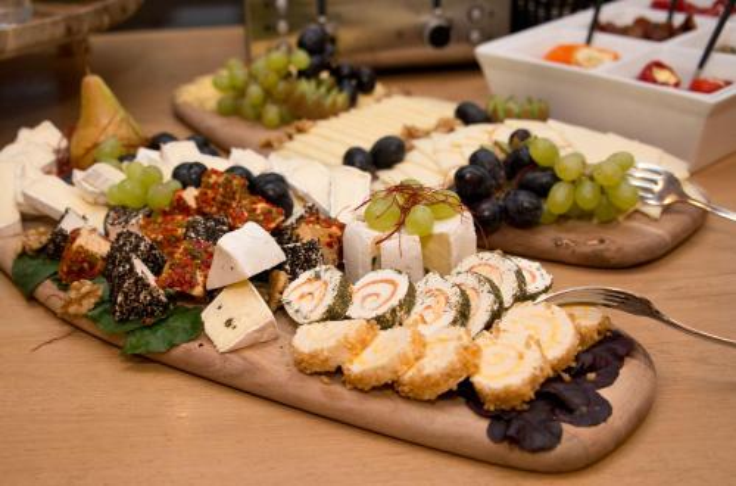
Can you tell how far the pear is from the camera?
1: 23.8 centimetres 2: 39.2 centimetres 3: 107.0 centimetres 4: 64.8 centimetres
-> 3
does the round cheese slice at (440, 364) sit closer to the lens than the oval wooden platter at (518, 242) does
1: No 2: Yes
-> 2
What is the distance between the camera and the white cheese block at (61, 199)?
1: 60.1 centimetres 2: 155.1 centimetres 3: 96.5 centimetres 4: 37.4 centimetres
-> 3
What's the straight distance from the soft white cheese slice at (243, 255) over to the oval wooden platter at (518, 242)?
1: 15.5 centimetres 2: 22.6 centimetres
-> 2
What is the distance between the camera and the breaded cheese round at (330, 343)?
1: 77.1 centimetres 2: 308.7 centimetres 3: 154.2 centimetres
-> 1
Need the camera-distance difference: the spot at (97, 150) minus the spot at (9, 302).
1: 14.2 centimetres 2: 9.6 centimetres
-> 1
